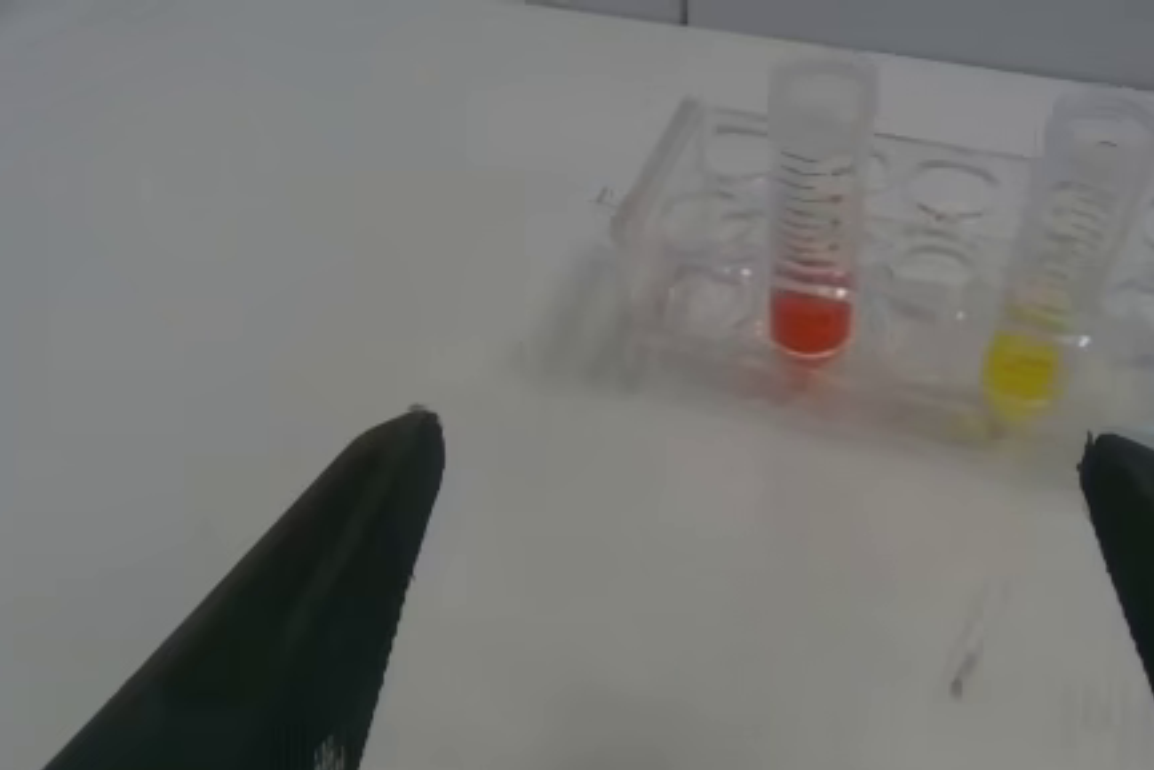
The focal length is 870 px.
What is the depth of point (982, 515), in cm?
29.5
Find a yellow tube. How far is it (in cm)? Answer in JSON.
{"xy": [1056, 267], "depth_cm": 25.5}
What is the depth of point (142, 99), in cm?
47.2
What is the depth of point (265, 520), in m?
0.310
